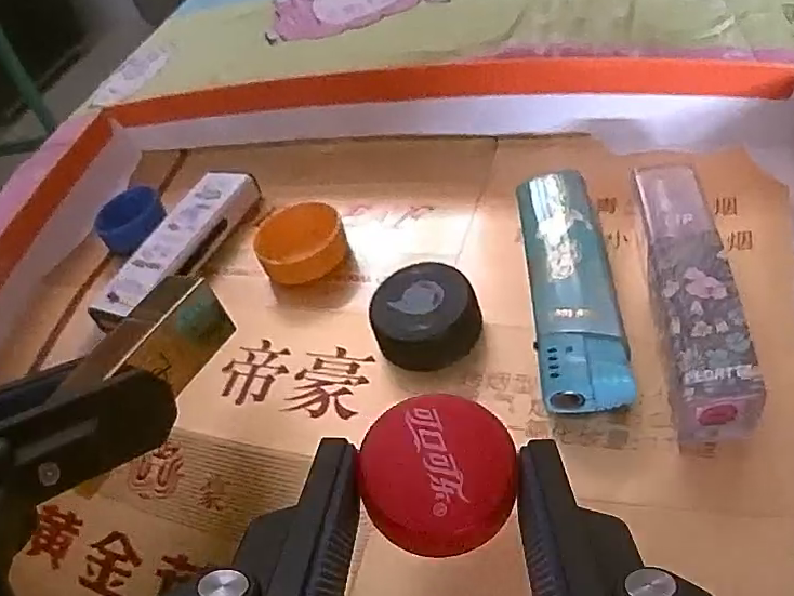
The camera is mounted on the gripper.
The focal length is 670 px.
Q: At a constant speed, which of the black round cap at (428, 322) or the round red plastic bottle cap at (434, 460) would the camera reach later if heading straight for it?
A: the black round cap
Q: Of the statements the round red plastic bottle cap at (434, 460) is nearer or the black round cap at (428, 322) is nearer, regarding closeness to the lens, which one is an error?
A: the black round cap is nearer
